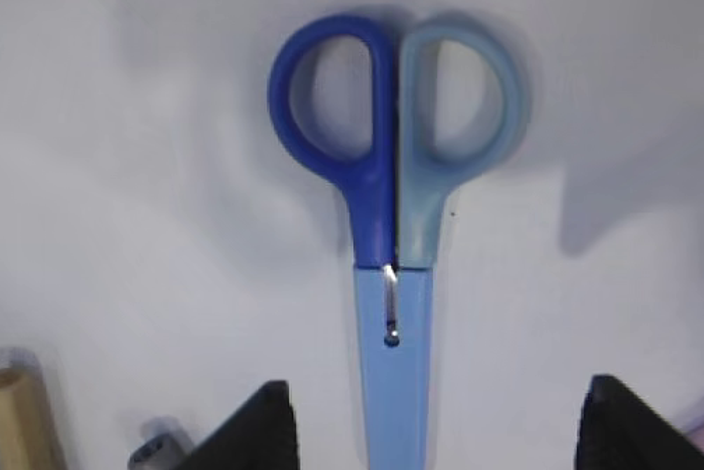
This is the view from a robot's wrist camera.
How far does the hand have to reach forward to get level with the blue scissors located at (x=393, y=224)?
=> 43 mm
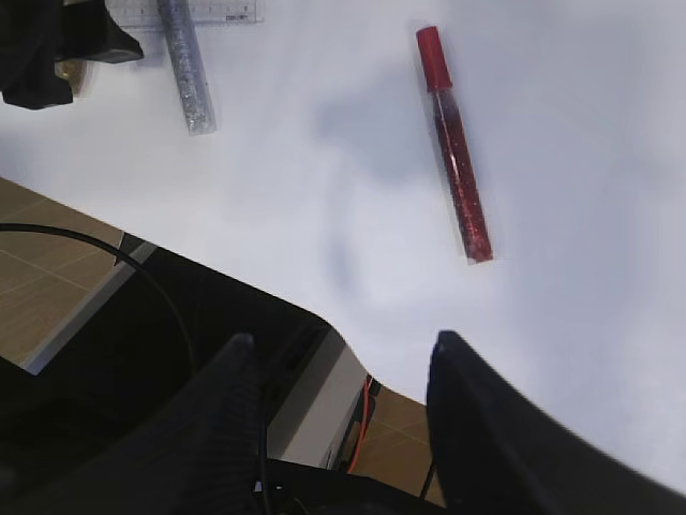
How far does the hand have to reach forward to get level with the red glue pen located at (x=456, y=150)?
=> 178 mm
